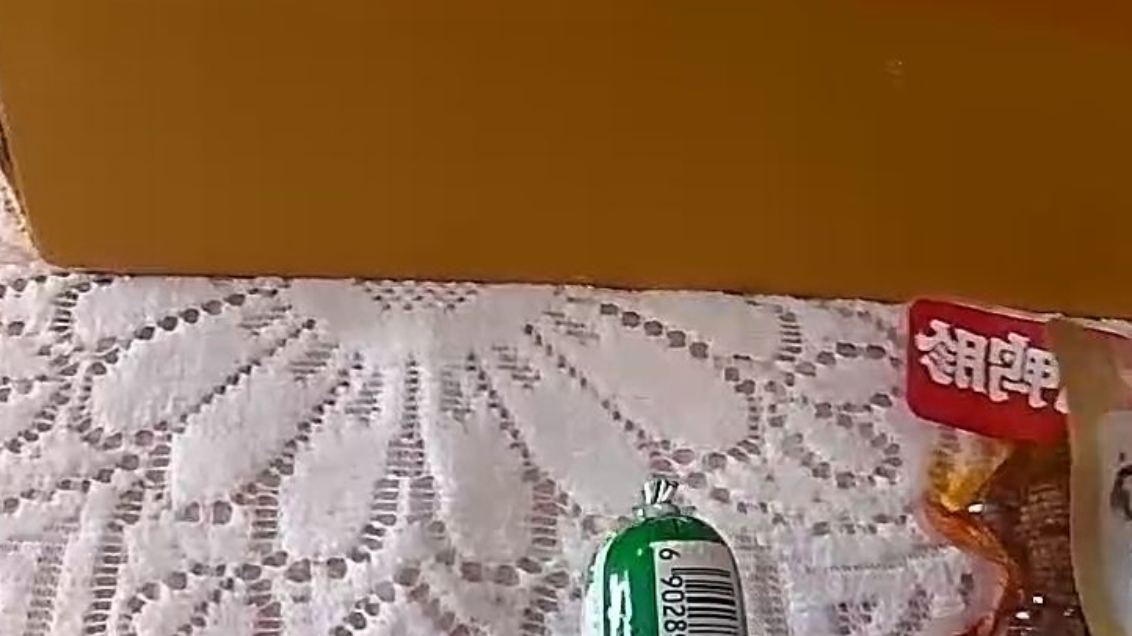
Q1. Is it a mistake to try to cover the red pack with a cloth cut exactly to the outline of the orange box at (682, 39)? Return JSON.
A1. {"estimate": "no"}

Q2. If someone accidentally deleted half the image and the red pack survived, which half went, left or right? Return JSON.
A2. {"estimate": "left"}

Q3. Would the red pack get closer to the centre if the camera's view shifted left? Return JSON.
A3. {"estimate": "no"}

